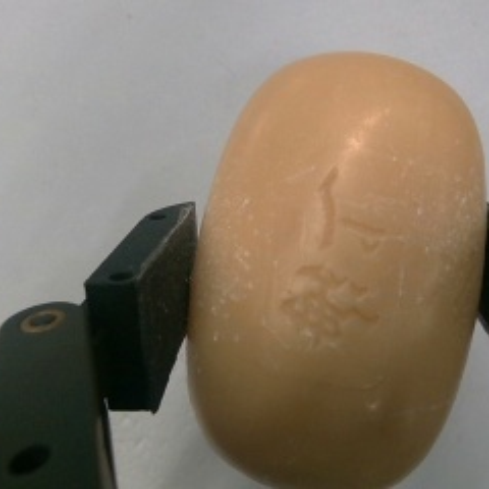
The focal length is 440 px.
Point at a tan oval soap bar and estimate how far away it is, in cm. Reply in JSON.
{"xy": [341, 253], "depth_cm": 7.6}
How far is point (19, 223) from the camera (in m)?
0.16
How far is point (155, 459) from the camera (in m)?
0.15
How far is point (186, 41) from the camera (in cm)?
16.4
